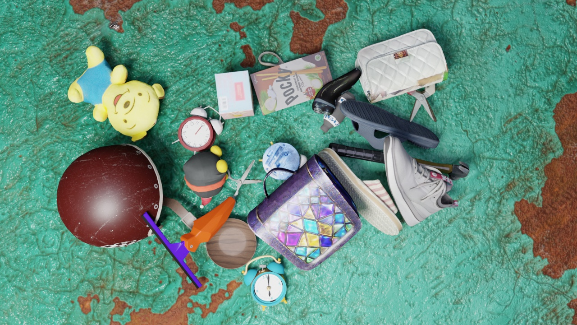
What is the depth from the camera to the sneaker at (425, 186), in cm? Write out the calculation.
Edges: (389, 135), (425, 218)
True size parallel to the image plane ≈ 20.0 cm
Size in the image = √((425 − 389)² + (218 − 135)²) = 90 px
Focal length ≈ 410 px
Distance from the camera = focal length × true size / size in the image = 410 × 20.0 / 90 = 91.1 cm
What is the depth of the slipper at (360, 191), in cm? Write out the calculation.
Edges: (329, 148), (391, 235)
True size parallel to the image plane ≈ 25.1 cm
Size in the image = √((391 − 329)² + (235 − 148)²) = 107 px
Distance from the camera = focal length × true size / size in the image = 410 × 25.1 / 107 = 96.2 cm
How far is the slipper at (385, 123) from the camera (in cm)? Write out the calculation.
Edges: (340, 104), (436, 146)
True size parallel to the image plane ≈ 25.0 cm
Size in the image = √((436 − 340)² + (146 − 104)²) = 105 px
Distance from the camera = focal length × true size / size in the image = 410 × 25.0 / 105 = 97.6 cm
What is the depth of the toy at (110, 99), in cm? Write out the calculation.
Edges: (77, 78), (155, 124)
True size parallel to the image plane ≈ 21.1 cm
Size in the image = √((155 − 77)² + (124 − 78)²) = 91 px
Distance from the camera = focal length × true size / size in the image = 410 × 21.1 / 91 = 95.1 cm
